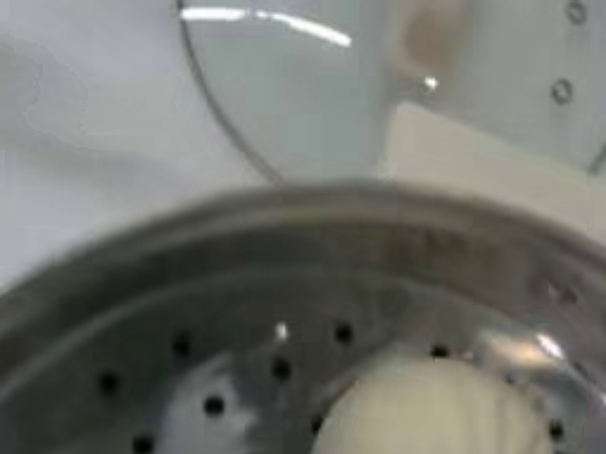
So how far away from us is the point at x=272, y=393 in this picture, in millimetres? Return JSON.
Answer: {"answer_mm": 272}
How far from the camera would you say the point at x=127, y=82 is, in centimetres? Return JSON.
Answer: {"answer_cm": 44.0}
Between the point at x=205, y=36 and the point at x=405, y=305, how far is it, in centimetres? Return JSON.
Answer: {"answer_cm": 24.2}
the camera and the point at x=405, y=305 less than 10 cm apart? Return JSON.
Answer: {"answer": false}
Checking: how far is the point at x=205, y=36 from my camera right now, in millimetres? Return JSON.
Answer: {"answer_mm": 454}
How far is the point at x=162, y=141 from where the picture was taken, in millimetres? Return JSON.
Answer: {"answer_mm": 433}
